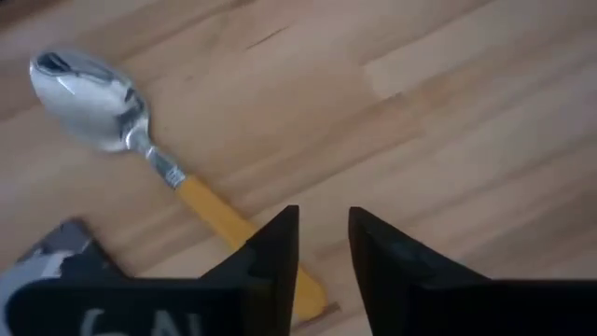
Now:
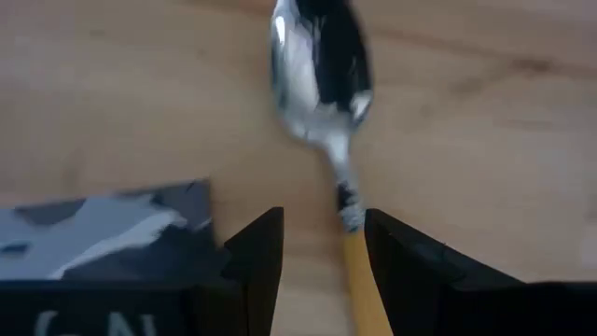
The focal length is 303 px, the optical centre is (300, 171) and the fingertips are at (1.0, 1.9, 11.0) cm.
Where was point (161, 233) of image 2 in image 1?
[61, 269]
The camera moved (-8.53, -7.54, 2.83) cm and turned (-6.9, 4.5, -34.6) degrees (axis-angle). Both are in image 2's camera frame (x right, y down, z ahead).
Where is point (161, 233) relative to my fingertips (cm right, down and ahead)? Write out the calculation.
Same point in image 1: (61, 269)
Lens distortion: small
Without the rotation = (61, 269) rotated by (6.9, -4.5, 34.6) degrees = (18, 69)
Shift in y = 69 − 233 = -164 px
Pixels from centre = 69 − 171 = -102 px
Depth = (focal length × move down − pixels from centre × move ahead) ÷ shift = (303 × (-7.54) − (-102) × 2.83) ÷ (-164) = (-2284.62 − (-288.66)) ÷ (-164) = -1995.96 ÷ (-164) = 12.2 cm
Right of the camera = (x − centre x) × depth ÷ focal length = (161 − 300) × 12.2 ÷ 303 = -5.6 cm
Down from the camera = (y − centre y) × depth ÷ focal length = (233 − 171) × 12.2 ÷ 303 = 2.5 cm
From the fingertips = (right, down, depth) − fingertips = (-5.6, 2.5, 12.2) − (1.0, 1.9, 11.0) = (-6.6, 0.6, 1.2) cm
Is that point where the fingertips would close? no
